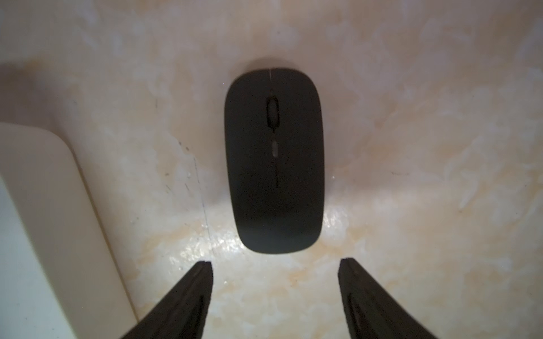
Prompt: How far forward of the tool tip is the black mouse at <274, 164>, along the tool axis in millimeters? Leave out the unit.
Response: 37

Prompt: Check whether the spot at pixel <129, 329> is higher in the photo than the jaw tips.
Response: no

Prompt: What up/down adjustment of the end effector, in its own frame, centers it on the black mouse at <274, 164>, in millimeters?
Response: up: 40

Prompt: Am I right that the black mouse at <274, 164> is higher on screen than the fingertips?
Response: yes

